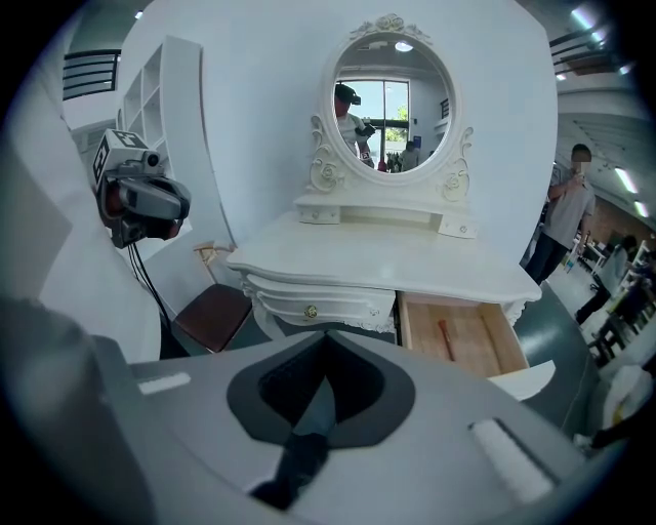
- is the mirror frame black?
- no, the mirror frame is white.
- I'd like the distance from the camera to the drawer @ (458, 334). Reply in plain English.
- It's roughly 33.2cm from the lens.
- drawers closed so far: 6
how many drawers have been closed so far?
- 6 drawers have been closed so far.
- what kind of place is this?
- a large indoor room with white walls
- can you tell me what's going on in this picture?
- a gripper is in front of a white vanity table with an oval mirror and an open drawer, with another gripper on the left and people standing in the background.
